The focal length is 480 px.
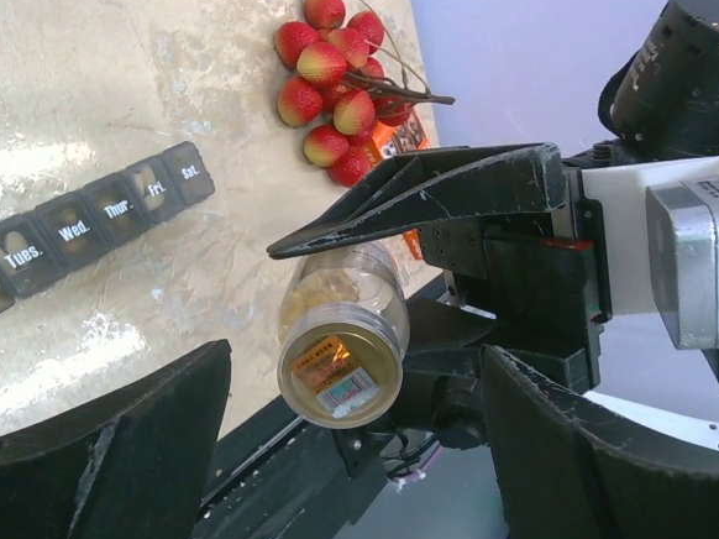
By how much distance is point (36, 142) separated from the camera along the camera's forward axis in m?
0.282

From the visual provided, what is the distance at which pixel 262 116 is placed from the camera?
1.361ft

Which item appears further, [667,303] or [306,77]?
[306,77]

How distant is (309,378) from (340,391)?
0.011 metres

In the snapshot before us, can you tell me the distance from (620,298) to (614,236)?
0.080 feet

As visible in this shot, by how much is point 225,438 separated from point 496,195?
0.297m

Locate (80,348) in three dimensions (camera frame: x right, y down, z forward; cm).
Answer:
(-16.8, 4.7, 29.6)

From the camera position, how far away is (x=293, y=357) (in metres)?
0.151

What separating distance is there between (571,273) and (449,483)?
1.719 feet

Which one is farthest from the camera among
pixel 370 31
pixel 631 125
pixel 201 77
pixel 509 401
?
pixel 370 31

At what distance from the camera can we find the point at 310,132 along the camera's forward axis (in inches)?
17.36

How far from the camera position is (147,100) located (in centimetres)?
33.6

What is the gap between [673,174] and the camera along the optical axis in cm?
14.8

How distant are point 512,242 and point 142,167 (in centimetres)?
23.4

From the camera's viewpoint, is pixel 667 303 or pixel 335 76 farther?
pixel 335 76

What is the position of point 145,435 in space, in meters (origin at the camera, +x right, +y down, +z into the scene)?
(-0.040, 0.031, 0.092)

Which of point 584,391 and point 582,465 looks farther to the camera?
point 584,391

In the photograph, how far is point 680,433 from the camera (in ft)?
1.206

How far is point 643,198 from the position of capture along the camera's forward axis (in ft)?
0.510

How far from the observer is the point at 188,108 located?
0.359 meters

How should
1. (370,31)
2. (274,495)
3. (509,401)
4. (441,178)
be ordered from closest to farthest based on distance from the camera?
(509,401) < (441,178) < (274,495) < (370,31)

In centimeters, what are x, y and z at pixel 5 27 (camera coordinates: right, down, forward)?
(-19.6, -13.4, 27.4)

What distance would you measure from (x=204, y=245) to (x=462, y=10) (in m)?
0.491
